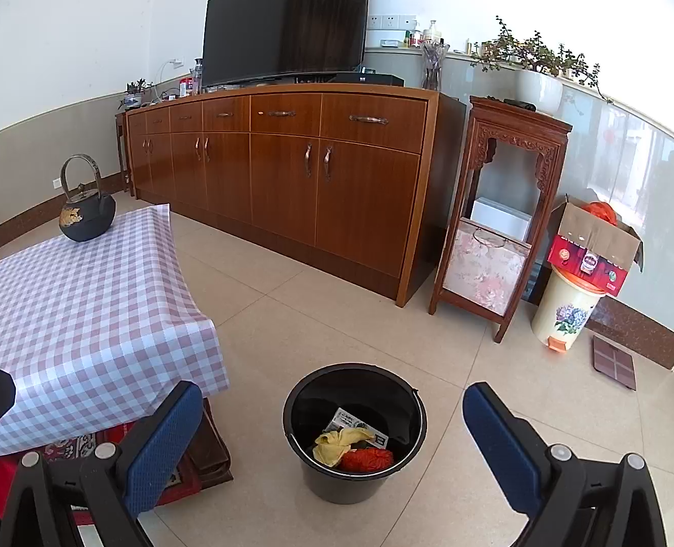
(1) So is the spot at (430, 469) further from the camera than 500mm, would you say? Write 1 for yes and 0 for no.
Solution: 1
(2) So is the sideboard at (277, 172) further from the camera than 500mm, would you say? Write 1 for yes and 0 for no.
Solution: 1
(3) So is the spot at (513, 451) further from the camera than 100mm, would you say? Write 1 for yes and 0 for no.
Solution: 0
